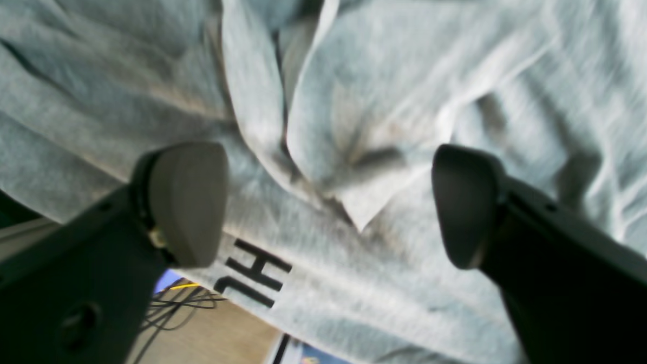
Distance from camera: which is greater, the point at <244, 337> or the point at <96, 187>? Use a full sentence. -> Ranking the point at <244, 337> and the point at <96, 187> by depth, the farther comes out as the point at <244, 337>.
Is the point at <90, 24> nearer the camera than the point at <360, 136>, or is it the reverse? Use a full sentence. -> Between the point at <90, 24> and the point at <360, 136>, the lens is nearest to the point at <360, 136>.
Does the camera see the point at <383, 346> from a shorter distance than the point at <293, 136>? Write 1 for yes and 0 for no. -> 0
